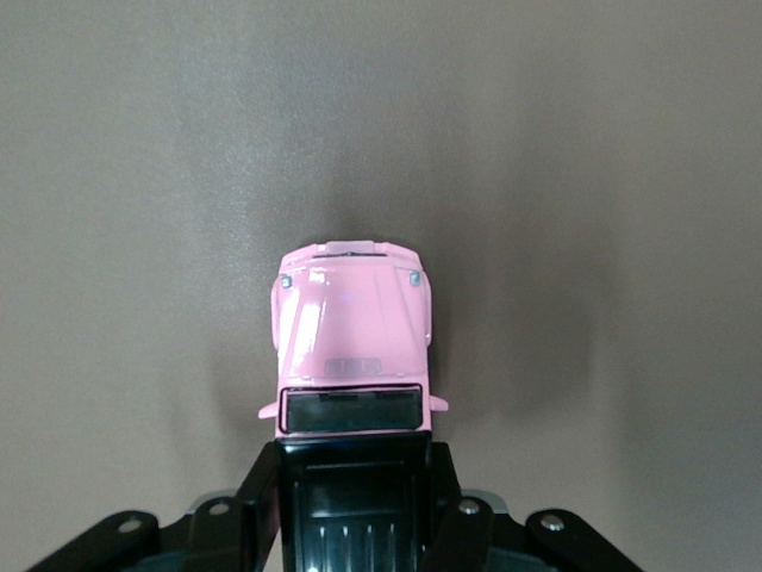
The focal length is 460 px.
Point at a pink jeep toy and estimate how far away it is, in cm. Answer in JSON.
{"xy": [350, 300], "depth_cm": 13.4}
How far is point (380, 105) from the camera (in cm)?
15.5
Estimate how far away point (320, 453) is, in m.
0.126
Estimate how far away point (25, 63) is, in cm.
14.8
